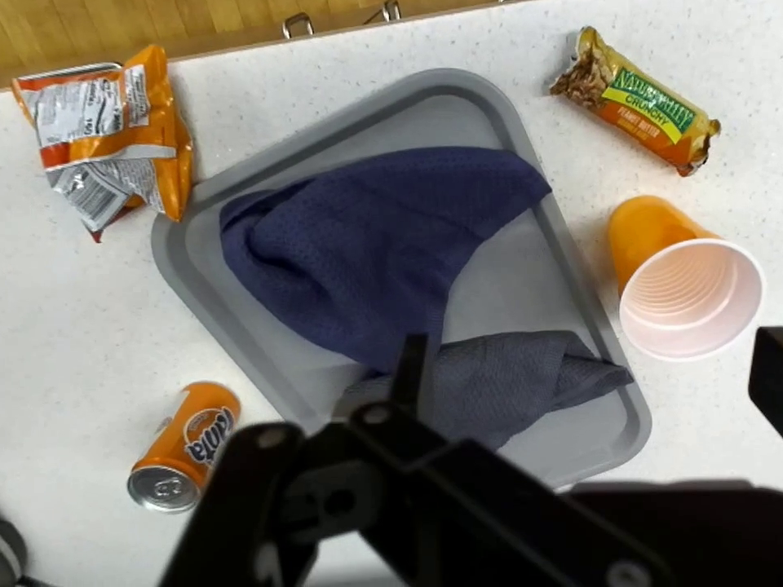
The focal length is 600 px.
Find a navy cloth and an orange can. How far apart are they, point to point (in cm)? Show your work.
Navy cloth: at (349, 245), depth: about 40.7 cm
Orange can: at (171, 470), depth: about 45.8 cm
Gap in the image plane: about 22.4 cm
Depth gap = 45.8 - 40.7 = 5.1 cm
Straight-line distance = sqrt(gap in the image plane^2 + depth gap^2) = sqrt(22.4^2 + 5.1^2) = 23.0 cm
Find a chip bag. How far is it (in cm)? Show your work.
Location: (99, 111)
Opposite edges: (89, 66), (125, 212)
Apparent span = sqrt((125 - 89)^2 + (212 - 66)^2) = 150 px
Physical span: about 9.9 cm
Depth = focal length * physical span / apparent span = 600 * 9.9 / 150 = 39.6 cm
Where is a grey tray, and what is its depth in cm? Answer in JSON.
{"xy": [524, 288], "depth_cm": 50.0}
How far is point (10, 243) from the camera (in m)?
0.471
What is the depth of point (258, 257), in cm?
40.4
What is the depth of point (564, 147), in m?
0.445
